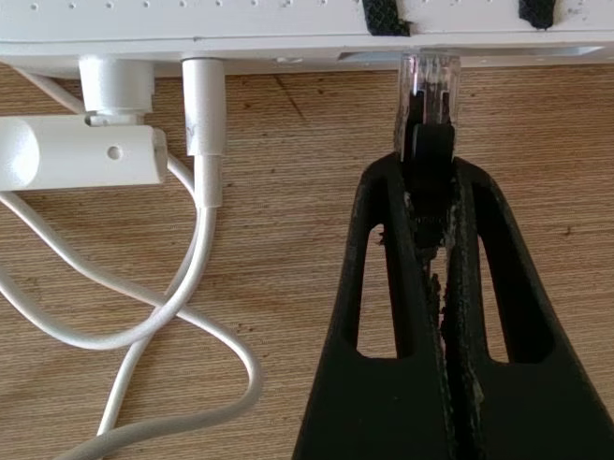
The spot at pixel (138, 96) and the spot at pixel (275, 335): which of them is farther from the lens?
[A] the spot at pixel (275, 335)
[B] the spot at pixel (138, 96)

A

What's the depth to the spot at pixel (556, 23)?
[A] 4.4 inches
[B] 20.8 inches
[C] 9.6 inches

A

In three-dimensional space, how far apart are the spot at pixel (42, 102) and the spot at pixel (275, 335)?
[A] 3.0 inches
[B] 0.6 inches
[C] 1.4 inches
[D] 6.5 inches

A

